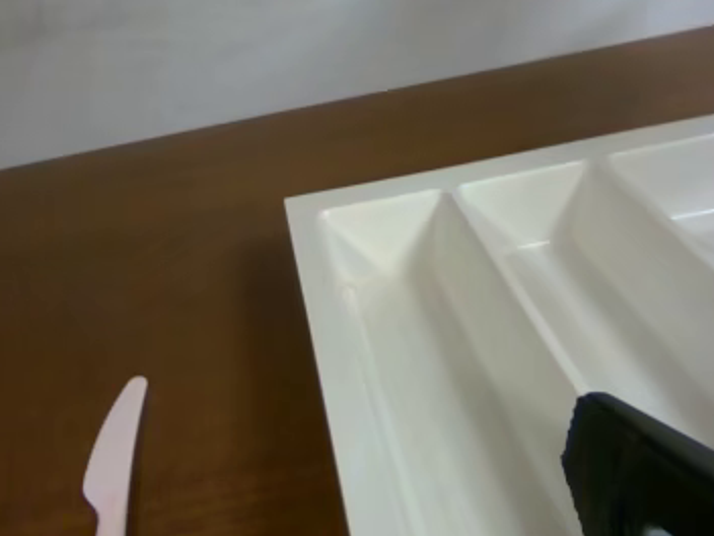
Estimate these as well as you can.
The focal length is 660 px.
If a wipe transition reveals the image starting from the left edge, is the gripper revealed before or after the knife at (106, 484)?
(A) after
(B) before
A
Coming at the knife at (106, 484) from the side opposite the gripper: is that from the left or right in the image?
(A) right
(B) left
B
